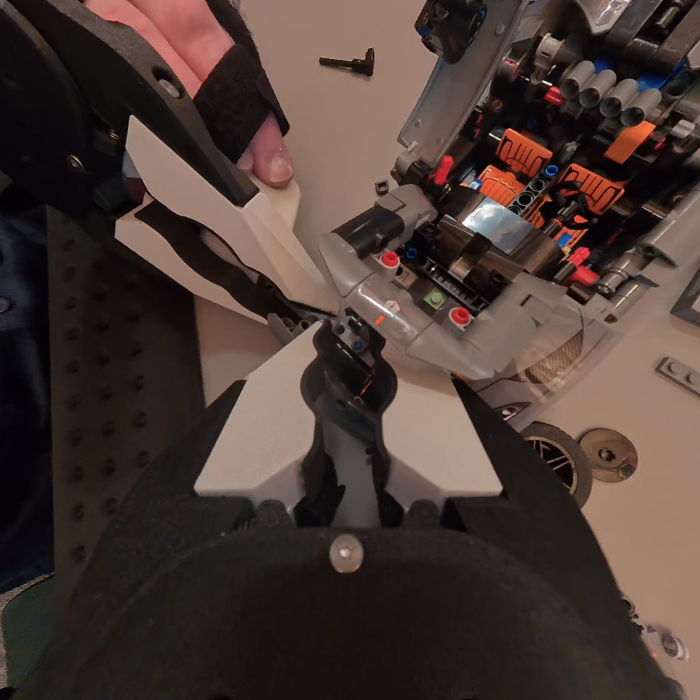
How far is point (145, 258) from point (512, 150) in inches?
7.10

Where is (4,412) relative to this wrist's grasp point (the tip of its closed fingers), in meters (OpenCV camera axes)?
(-0.198, 0.051, 0.016)

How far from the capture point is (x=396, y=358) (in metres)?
0.10

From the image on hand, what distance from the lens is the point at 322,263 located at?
184 millimetres

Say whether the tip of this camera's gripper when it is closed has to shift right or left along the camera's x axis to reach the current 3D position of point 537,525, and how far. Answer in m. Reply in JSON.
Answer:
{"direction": "right", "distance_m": 0.036}

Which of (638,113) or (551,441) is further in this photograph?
(551,441)

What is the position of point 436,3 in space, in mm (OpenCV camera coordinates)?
(28, -113, 96)

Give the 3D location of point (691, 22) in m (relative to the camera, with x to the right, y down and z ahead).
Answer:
(0.110, -0.106, 0.095)

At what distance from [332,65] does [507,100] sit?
14.3 centimetres

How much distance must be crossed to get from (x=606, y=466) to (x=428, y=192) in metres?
0.15

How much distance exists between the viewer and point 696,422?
0.438ft

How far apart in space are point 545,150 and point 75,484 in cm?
29.5

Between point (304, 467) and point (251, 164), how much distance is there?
132 millimetres

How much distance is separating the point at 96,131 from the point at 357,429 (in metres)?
0.16

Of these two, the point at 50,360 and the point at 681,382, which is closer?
the point at 681,382

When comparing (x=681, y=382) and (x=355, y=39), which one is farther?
(x=355, y=39)

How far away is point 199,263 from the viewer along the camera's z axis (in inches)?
5.73

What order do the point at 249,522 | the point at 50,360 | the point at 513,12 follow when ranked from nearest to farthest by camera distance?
1. the point at 249,522
2. the point at 513,12
3. the point at 50,360

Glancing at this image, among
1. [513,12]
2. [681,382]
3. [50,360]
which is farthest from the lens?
[50,360]

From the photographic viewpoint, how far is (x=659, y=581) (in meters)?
0.13

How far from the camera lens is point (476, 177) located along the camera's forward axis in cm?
13.8

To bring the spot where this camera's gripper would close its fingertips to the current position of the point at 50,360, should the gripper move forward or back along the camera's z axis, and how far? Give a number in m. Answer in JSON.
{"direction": "forward", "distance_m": 0.038}

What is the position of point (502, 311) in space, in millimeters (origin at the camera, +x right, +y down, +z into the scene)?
(48, -12, 93)

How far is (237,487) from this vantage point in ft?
0.21

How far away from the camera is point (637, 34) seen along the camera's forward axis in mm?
101

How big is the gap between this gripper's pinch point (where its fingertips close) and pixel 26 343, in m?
0.21

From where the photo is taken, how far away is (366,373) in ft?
0.44
